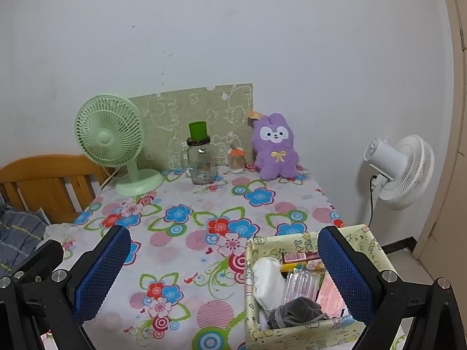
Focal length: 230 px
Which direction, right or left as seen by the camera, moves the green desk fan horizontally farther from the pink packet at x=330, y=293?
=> Left.
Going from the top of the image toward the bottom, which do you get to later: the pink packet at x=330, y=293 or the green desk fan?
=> The pink packet.
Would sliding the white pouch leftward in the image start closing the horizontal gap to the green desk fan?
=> Yes.
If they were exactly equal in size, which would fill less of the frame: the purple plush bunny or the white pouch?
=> The purple plush bunny.
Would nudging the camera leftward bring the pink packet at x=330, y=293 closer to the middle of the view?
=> No.
